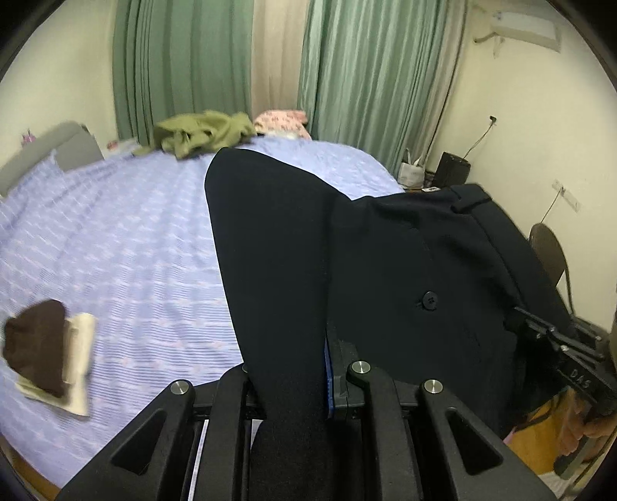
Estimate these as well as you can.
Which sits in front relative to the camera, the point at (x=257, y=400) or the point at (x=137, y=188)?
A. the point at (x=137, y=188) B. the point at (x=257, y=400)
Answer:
B
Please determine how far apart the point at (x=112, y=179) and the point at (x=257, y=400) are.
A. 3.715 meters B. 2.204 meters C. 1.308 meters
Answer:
C
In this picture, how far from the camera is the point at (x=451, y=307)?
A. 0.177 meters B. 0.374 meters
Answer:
A
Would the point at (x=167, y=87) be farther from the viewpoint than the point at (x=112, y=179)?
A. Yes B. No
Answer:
A
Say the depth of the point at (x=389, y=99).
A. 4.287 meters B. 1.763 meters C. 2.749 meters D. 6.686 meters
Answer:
B
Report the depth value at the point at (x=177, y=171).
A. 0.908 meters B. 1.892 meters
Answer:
A
